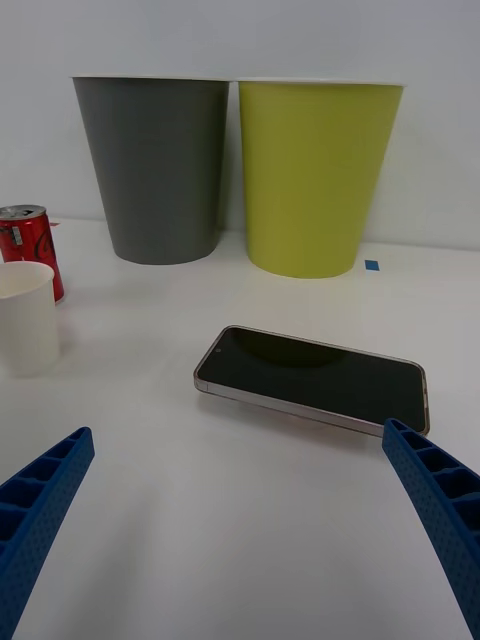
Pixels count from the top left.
* **camera-to-dark phone @ x=312, y=378 distance:** 28 cm
* **camera-to-point x=294, y=55 distance:** 54 cm
* **camera-to-point x=313, y=197 distance:** 46 cm
* **camera-to-point x=284, y=385 distance:** 28 cm
* **camera-to-point x=208, y=426 distance:** 29 cm
* **camera-to-point x=205, y=5 distance:** 53 cm
